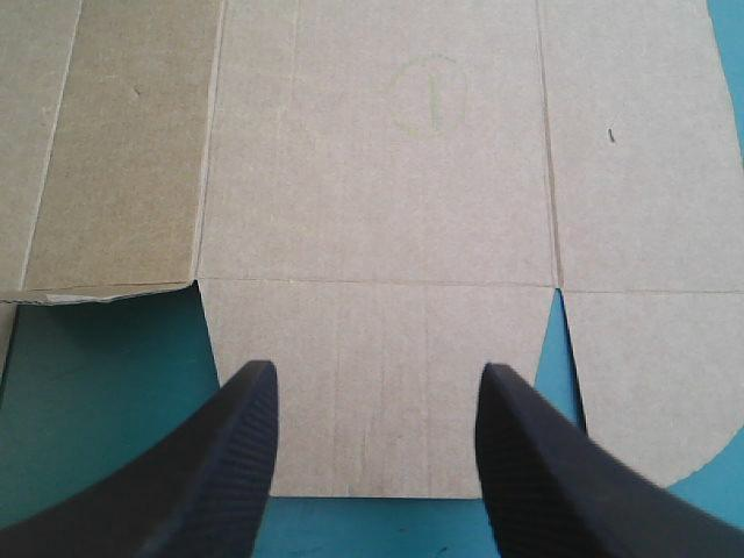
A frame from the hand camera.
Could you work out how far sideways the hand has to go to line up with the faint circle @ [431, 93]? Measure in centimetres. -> 3.2 cm right
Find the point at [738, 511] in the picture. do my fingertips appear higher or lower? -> higher
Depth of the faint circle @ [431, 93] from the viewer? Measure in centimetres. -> ~32.7 cm
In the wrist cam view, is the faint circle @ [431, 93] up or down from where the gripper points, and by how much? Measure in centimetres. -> 4.2 cm up
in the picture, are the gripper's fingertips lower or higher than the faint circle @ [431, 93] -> lower
